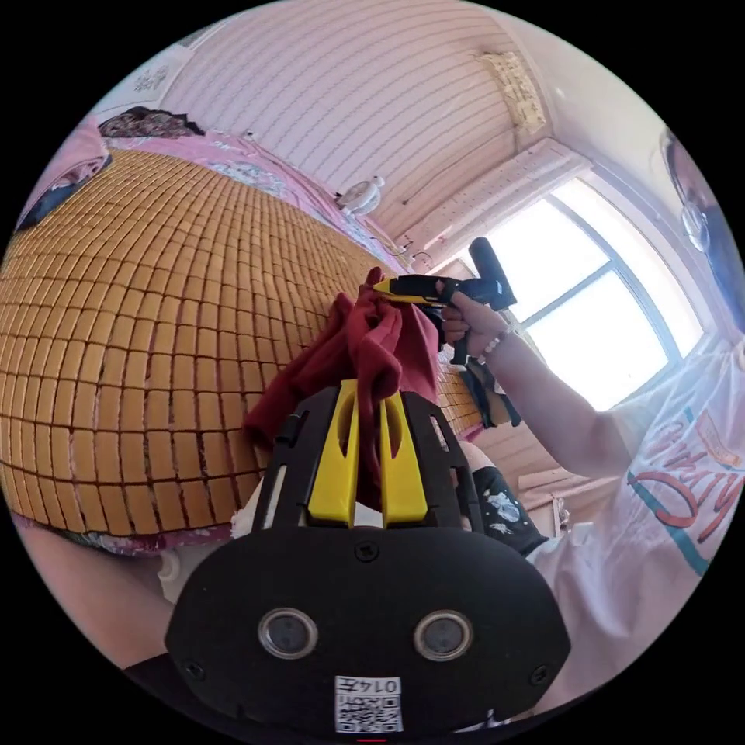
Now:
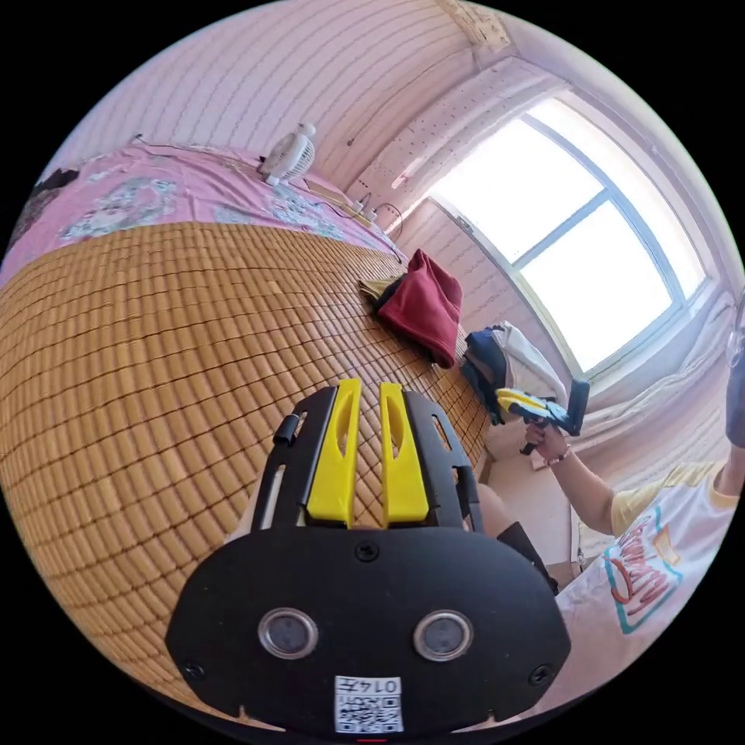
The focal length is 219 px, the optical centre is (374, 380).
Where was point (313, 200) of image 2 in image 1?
[370, 235]
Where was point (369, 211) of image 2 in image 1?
[408, 255]
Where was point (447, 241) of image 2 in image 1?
hidden
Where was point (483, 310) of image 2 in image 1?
hidden
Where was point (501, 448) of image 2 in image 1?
hidden
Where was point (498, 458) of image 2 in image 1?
hidden
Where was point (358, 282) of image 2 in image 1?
hidden
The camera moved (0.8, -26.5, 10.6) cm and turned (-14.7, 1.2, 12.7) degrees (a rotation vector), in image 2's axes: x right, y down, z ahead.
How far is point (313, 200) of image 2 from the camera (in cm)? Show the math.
Same point in image 1: (370, 235)
Lens distortion: too large to triangulate
Estimated depth ≈ 71.3 cm
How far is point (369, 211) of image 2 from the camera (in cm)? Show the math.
Same point in image 1: (408, 255)
Lens distortion: too large to triangulate
Estimated depth ≈ 88.0 cm
